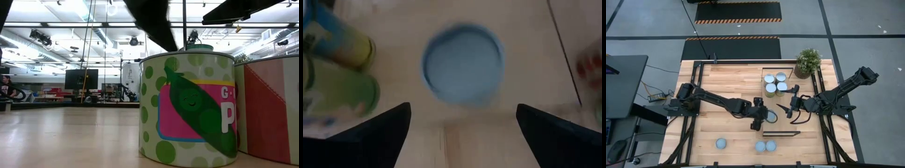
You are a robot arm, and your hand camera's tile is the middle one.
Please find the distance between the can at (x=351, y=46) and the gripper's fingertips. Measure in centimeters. 18.8 centimeters
